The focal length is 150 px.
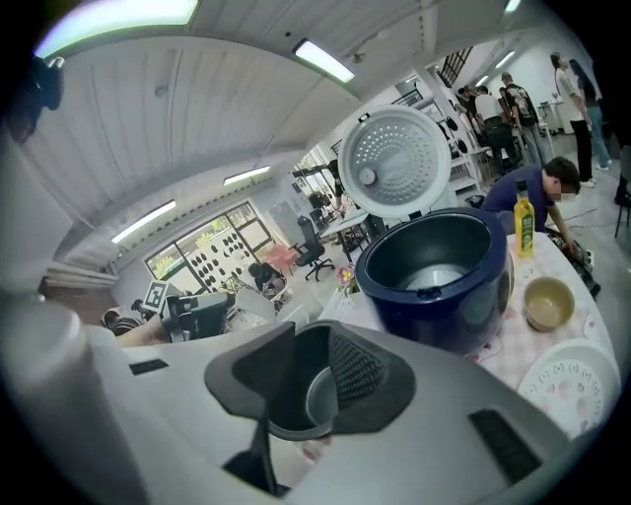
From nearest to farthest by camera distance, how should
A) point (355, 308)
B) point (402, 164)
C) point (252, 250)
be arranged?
point (402, 164)
point (355, 308)
point (252, 250)

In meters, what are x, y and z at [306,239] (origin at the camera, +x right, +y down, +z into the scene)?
(-0.152, -0.196, 2.775)

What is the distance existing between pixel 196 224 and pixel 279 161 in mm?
2875

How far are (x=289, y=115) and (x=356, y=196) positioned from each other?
301.9cm

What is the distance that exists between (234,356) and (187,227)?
15.504 feet

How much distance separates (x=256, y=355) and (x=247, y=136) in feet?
10.450

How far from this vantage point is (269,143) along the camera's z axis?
273.7 centimetres

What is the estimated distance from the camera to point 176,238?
3.139 m

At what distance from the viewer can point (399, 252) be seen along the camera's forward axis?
33.2 centimetres

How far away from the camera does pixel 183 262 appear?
3.215 meters

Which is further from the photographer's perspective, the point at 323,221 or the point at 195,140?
the point at 323,221

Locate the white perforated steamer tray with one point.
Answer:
(571,380)

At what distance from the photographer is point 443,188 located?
0.259 m

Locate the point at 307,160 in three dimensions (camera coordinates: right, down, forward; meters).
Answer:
(-0.239, -3.016, 4.570)

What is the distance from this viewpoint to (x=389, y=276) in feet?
1.089

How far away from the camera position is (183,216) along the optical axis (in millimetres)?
3151

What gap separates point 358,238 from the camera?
9.195 ft

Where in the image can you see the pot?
(318, 395)
